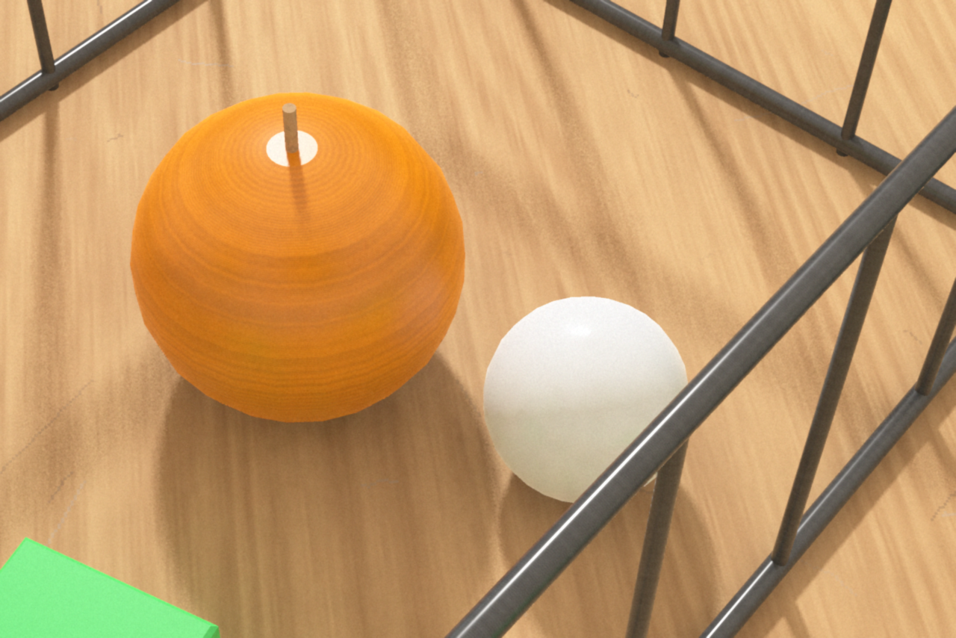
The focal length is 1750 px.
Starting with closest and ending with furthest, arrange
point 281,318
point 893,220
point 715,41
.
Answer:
point 893,220, point 281,318, point 715,41

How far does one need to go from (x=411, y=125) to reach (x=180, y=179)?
9.9 centimetres

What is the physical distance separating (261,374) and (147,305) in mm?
27

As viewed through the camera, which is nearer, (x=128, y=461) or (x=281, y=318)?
(x=281, y=318)

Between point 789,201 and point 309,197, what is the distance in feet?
0.43

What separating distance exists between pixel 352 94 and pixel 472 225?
51mm

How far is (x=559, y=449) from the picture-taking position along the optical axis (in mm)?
321

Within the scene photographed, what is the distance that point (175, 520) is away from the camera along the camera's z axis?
341mm

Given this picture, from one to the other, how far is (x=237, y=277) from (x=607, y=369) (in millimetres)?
69

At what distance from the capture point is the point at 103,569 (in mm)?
334

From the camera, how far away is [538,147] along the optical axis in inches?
16.12

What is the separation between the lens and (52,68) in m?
0.41

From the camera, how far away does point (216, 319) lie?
31.8 cm

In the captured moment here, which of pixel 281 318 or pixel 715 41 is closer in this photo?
pixel 281 318

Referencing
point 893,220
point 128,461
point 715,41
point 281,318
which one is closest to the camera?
point 893,220

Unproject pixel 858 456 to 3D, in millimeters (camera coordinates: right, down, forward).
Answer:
(76, 27, 350)

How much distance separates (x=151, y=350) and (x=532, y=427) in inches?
3.61

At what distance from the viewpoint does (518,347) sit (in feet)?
1.07

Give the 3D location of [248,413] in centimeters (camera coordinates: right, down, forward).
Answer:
(-4.4, 1.8, 33.9)

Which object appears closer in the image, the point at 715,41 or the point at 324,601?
the point at 324,601

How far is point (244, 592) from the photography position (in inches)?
13.05

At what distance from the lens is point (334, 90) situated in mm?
420

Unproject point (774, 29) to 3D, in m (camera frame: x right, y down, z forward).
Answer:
(0.074, -0.072, 0.439)
